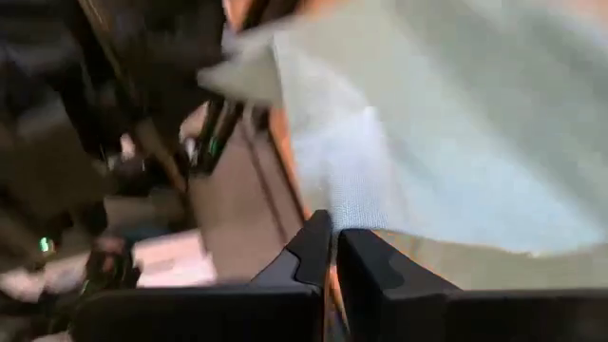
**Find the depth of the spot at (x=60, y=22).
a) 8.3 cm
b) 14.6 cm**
b

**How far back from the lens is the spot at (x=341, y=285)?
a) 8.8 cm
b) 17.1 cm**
a

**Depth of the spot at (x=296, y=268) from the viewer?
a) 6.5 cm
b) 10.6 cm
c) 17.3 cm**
a

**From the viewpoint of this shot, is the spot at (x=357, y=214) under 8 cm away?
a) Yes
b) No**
b

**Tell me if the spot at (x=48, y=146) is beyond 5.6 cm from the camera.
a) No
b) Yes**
b

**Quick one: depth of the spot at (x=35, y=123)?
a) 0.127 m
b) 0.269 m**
a

